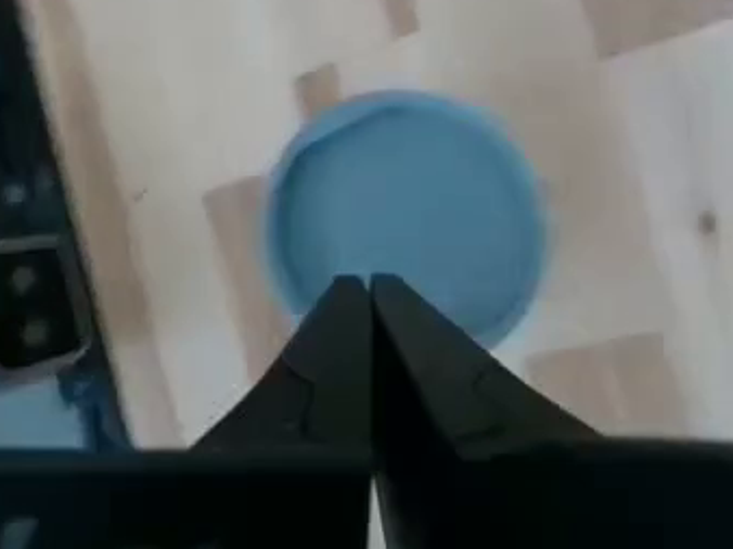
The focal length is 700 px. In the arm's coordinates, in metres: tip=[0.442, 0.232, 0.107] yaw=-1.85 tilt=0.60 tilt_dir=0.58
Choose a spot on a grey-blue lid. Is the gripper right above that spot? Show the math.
Grey-blue lid: pixel (408, 218)
Where the gripper would land: (438, 281)
Offset right in the image ~ -0.007 m
Offset up in the image ~ 0.013 m
Image right, in the arm's axes = (cos(yaw), sin(yaw)) = (cos(-1.85), sin(-1.85)) = (-0.276, -0.961)
Image up, in the arm's axes = (-sin(yaw), cos(yaw)) = (0.961, -0.276)
Move = offset right * image right + offset up * image up = -0.007 * (-0.276, -0.961) + 0.013 * (0.961, -0.276) = (0.014, 0.003) m
New position = tip + move = (0.442, 0.232) + (0.014, 0.003) = (0.456, 0.235) m
Length of the move = sqrt(0.014**2 + 0.003**2) = 0.014 m
Lined up (within 0.02 m)? 0.014 < 0.02, so yes
